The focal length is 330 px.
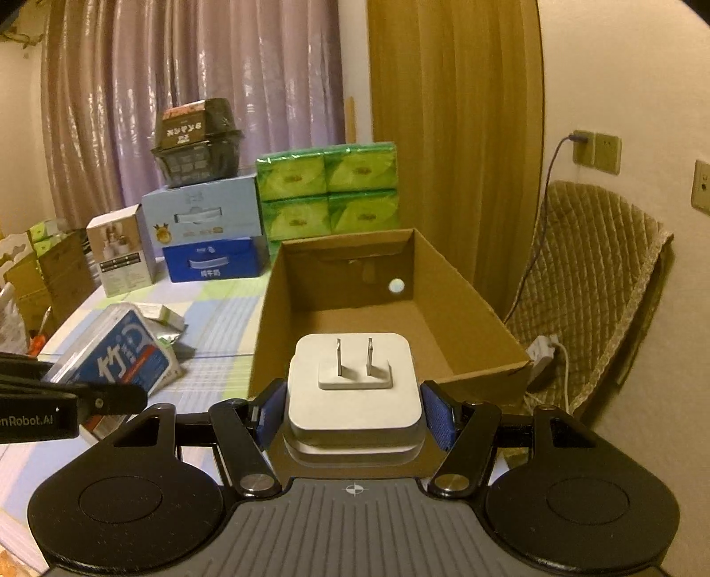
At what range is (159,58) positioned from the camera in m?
1.094

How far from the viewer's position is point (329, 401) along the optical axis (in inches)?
4.72

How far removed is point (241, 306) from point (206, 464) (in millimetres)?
338

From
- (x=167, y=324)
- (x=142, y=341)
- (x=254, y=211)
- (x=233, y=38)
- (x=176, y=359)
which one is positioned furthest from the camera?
(x=233, y=38)

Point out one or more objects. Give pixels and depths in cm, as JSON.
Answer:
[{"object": "white plug adapter", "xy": [354, 386], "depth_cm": 12.5}, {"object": "padded chair", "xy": [595, 275], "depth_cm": 58.7}, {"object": "cardboard box", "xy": [471, 311], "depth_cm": 33.5}]

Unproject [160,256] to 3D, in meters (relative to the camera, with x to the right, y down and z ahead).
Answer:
(-0.563, -0.144, 0.847)

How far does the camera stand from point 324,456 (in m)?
0.113

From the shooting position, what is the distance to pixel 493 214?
34.49 inches

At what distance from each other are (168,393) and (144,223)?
18.70 inches

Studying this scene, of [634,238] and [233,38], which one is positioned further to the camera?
[233,38]

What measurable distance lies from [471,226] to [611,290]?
0.451 meters

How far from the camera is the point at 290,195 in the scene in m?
0.598

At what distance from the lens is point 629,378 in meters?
0.547

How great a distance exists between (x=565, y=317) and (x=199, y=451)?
31.22 inches

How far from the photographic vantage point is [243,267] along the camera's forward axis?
26.82 inches

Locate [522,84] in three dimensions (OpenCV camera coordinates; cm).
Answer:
(46.7, -61.3, 67.7)

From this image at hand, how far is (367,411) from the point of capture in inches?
4.56

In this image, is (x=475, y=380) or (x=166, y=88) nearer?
(x=475, y=380)
